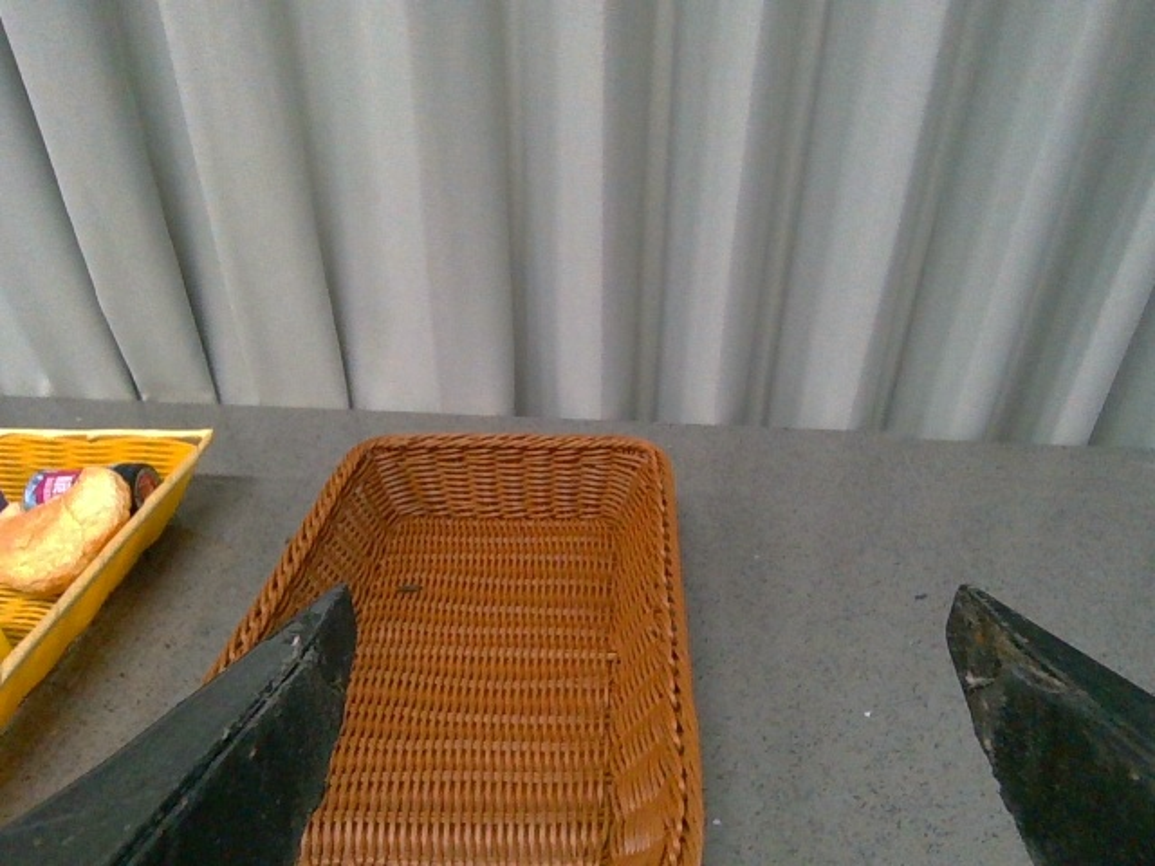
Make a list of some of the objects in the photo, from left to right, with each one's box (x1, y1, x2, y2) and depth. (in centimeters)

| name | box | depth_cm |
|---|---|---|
| gray curtain | [0, 0, 1155, 446] | 64.0 |
| bread loaf | [0, 467, 132, 595] | 47.4 |
| yellow plastic bin | [0, 428, 213, 725] | 40.3 |
| brown wicker basket | [211, 435, 704, 866] | 41.5 |

